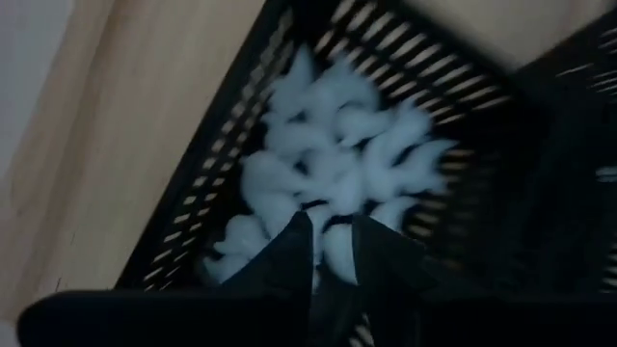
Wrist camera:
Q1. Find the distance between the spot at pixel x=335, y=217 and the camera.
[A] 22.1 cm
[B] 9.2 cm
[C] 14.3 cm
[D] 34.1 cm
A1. [C]

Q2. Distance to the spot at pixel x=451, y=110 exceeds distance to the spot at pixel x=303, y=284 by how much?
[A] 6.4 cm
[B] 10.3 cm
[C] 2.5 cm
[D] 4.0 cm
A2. [A]

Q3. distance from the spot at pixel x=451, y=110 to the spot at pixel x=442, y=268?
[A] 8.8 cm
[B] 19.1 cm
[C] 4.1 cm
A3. [A]

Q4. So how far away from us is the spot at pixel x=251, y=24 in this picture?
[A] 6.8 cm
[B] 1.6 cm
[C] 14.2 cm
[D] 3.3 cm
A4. [C]

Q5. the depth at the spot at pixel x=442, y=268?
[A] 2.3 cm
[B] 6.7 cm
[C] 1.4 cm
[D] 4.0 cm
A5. [B]

